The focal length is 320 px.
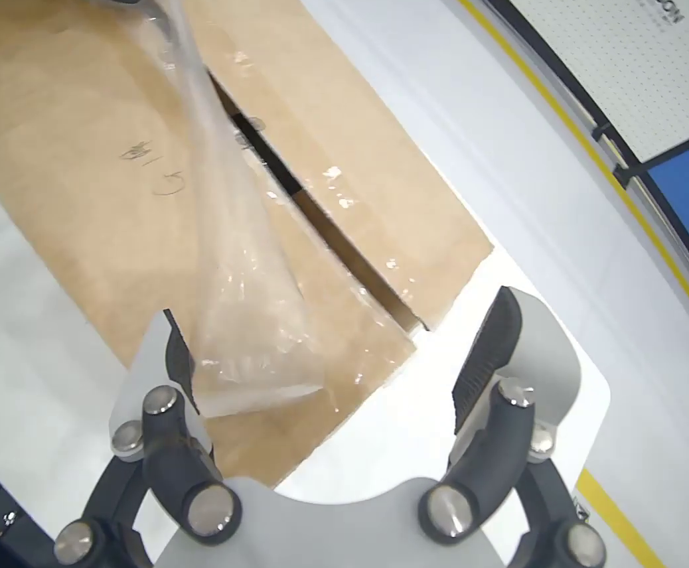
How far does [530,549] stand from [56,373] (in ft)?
1.154

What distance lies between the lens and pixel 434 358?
40.7 cm

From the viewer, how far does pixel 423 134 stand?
4.401 feet

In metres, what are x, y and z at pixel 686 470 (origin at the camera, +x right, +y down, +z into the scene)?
(1.778, 0.973, 1.502)

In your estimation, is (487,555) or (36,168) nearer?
(487,555)

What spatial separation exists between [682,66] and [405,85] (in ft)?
4.634

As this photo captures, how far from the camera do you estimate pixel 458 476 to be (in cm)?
6.3

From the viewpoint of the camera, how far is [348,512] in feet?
0.198

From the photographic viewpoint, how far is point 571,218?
1.578 metres

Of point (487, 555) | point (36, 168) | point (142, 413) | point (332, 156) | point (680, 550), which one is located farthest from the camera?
point (680, 550)

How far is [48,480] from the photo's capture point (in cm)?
24.7

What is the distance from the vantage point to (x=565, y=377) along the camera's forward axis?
74 millimetres

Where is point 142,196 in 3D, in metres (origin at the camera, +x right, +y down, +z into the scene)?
(-0.108, -0.045, 0.168)

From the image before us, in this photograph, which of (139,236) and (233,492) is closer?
(233,492)

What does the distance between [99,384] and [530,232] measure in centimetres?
160.3

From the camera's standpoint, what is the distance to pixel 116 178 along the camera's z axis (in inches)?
6.53

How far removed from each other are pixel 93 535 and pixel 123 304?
0.373 ft
